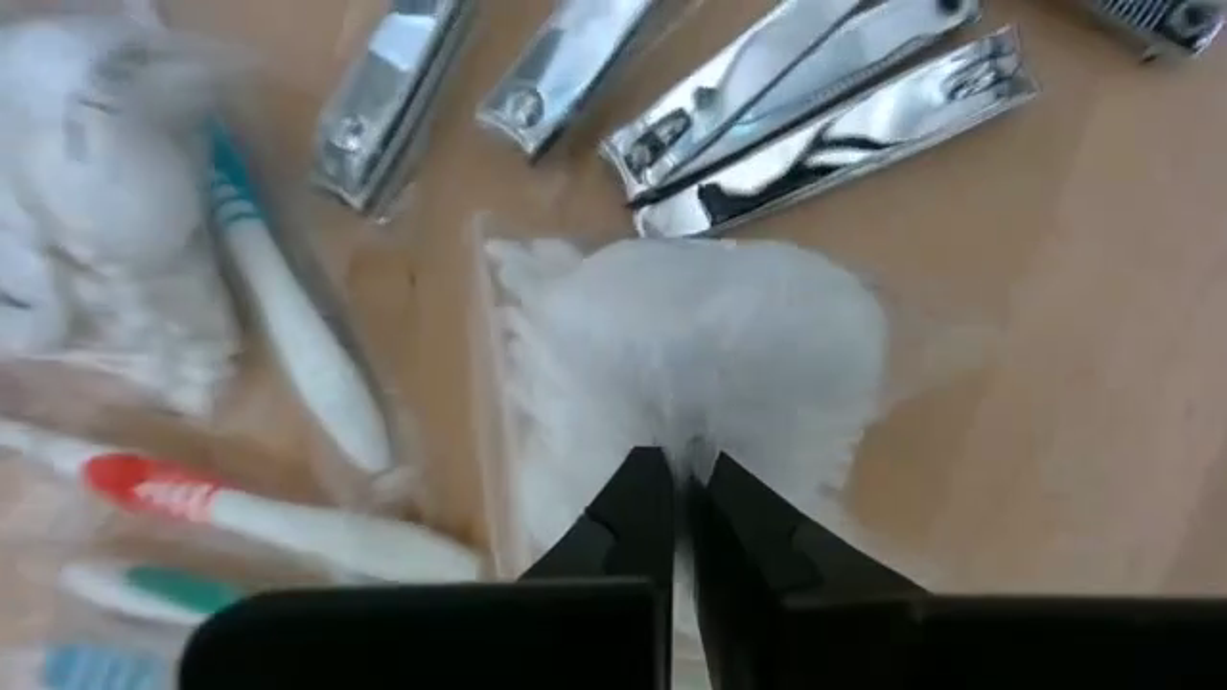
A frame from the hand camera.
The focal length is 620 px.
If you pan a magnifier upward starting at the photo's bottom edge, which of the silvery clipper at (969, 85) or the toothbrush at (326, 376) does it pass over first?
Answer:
the toothbrush
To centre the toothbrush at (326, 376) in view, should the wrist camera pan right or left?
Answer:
left
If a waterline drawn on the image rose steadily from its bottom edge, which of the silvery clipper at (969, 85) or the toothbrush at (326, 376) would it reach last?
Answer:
the silvery clipper
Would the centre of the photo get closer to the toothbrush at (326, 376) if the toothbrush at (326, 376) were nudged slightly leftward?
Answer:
no
